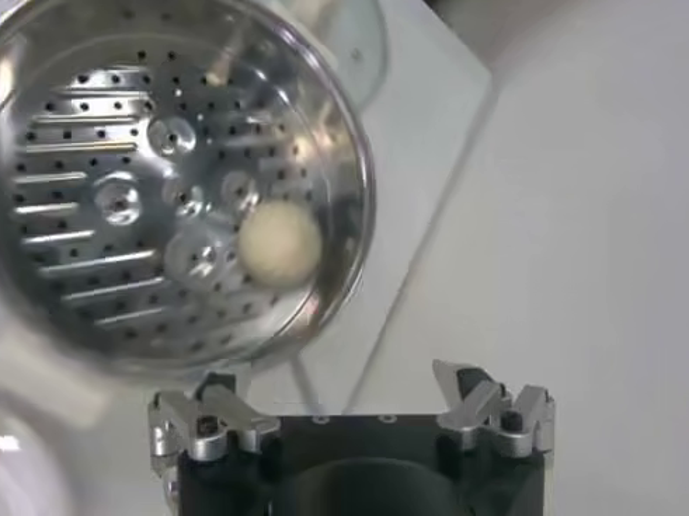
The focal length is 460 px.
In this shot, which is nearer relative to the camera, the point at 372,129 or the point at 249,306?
the point at 249,306

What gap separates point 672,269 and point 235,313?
0.365m

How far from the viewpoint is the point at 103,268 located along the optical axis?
0.353m

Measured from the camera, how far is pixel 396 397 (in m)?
0.612

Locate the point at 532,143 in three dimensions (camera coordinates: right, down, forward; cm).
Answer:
(25.5, -15.5, 64.3)

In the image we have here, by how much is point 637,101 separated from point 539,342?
30.4cm

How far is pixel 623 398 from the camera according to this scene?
0.358m

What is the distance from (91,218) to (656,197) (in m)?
0.493

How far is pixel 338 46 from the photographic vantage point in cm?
66.4

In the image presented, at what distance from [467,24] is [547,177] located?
0.449m

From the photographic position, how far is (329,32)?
656 mm

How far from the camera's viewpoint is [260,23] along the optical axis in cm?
37.4

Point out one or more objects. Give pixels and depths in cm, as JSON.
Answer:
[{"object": "steamer", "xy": [39, 98], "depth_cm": 34.2}]

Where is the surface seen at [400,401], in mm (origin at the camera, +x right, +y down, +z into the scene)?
(74, 192, 618)

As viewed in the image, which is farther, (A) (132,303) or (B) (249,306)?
(B) (249,306)

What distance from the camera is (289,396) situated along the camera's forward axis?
0.555 meters

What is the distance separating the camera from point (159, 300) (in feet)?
1.222

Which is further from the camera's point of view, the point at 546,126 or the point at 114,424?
the point at 546,126
